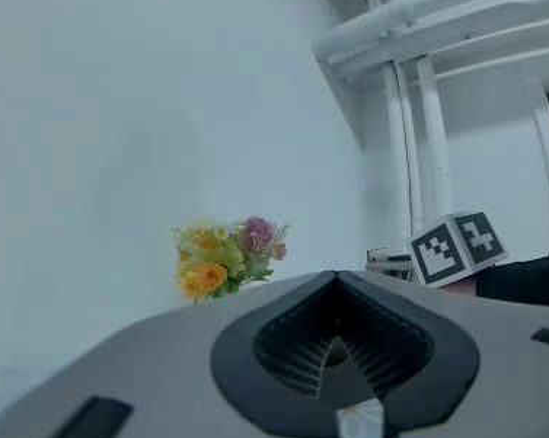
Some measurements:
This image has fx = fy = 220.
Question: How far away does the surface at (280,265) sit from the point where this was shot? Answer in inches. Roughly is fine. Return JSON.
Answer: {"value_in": 32}

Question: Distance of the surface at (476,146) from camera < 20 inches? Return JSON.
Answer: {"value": false}

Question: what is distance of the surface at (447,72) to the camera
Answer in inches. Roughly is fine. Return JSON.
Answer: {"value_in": 32}

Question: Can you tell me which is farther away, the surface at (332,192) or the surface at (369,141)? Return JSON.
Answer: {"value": "surface at (369,141)"}

